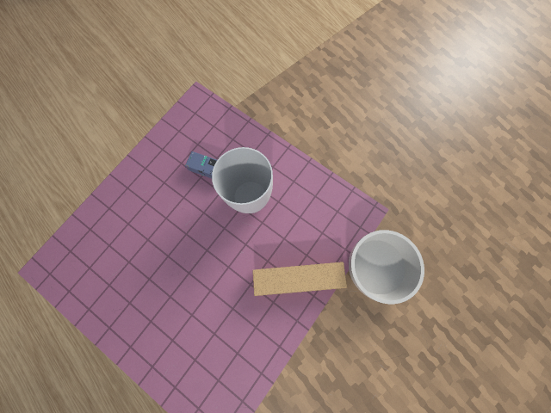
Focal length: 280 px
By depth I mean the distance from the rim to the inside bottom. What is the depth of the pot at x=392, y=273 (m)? 0.037
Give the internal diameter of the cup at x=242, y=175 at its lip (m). 0.075
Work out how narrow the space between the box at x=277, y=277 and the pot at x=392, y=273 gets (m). 0.007
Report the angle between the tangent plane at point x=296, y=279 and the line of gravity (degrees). 90
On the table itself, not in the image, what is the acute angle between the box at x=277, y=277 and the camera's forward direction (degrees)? 88
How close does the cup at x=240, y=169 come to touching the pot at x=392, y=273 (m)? 0.140
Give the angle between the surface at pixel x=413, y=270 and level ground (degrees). 82
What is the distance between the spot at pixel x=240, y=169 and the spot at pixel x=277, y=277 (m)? 0.170
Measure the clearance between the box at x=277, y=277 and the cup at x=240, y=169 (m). 0.083
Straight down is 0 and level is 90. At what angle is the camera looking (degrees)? 14
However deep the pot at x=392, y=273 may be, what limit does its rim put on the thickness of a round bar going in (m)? 0.092
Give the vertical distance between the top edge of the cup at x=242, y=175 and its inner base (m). 0.100
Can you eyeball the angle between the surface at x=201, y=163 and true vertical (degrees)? 90
